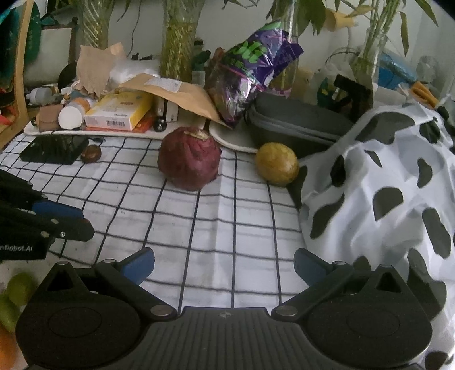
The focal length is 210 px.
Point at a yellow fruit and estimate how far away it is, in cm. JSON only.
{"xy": [277, 163], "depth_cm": 26.9}
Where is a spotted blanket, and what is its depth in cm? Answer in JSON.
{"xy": [378, 198], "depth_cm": 19.8}
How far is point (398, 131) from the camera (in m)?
0.211
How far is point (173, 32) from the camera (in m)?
0.332
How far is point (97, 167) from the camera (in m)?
0.272
